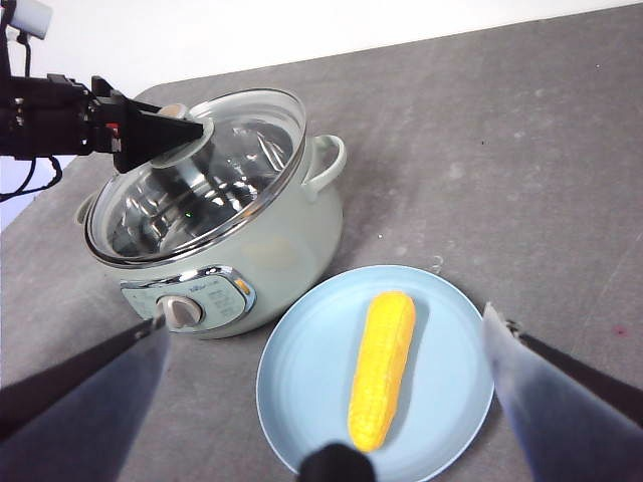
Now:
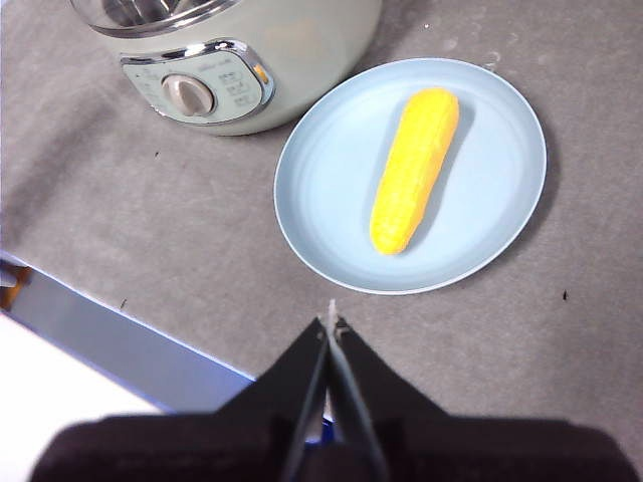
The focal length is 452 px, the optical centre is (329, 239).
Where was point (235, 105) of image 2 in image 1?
[221, 316]
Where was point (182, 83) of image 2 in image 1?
[175, 302]
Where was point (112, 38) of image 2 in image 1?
[114, 268]
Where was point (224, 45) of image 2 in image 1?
[213, 270]
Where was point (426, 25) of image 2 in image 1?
[380, 235]
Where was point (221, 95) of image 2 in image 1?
[209, 309]
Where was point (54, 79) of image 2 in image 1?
[49, 291]
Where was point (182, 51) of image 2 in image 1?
[177, 277]
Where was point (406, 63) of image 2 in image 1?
[367, 269]
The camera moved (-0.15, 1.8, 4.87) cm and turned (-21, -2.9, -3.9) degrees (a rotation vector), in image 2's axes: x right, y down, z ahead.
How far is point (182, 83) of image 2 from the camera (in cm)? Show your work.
Match in image 1: (175, 302)
Lens distortion: small
Without the rotation = (175, 302) rotated by (21, 2.9, 3.9) degrees = (199, 124)
Shift in y = 124 − 83 = 41 px
Pixels from centre = 124 − 239 = -115 px
Depth = (focal length × move down − pixels from centre × move ahead) ÷ shift = (452 × 1.8 − (-115) × 4.87) ÷ 41 = (813.6 − (-560.05)) ÷ 41 = 1373.65 ÷ 41 = 33.5 cm
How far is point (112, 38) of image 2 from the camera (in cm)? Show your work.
Match in image 1: (114, 268)
Lens distortion: small
Without the rotation = (114, 268) rotated by (21, 2.9, 3.9) degrees = (136, 85)
Shift in y = 85 − 38 = 47 px
Pixels from centre = 85 − 239 = -154 px
Depth = (focal length × move down − pixels from centre × move ahead) ÷ shift = (452 × 1.8 − (-154) × 4.87) ÷ 47 = (813.6 − (-749.98)) ÷ 47 = 1563.58 ÷ 47 = 33.3 cm
